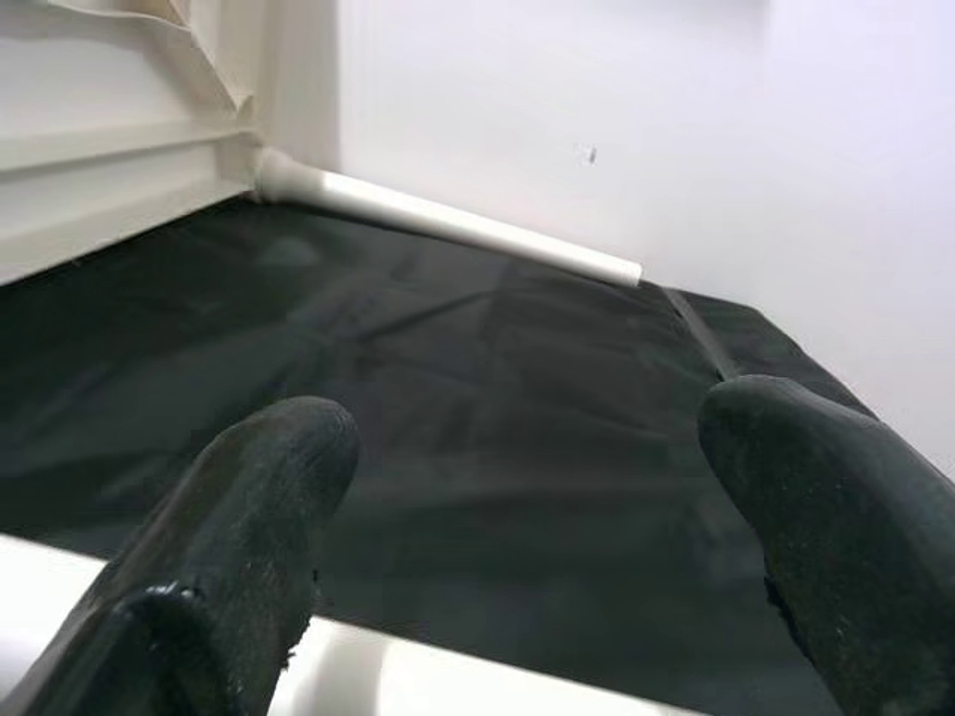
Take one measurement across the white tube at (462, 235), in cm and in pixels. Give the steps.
Actual size ≈ 35.0 cm
Edges: (258, 171), (623, 286)
Size in pixels = √((623 - 258)² + (286 - 171)²) = 383 px
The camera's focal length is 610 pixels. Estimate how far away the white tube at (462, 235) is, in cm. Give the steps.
Depth = focal length × actual size / size in pixels = 610 × 35.0 / 383 = 55.7 cm
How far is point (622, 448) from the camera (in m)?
0.29
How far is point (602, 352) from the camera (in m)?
0.40
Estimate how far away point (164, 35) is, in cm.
36.0
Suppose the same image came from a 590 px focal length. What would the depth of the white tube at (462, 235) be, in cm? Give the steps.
Depth = focal length × actual size / size in pixels = 590 × 35.0 / 383 = 53.9 cm
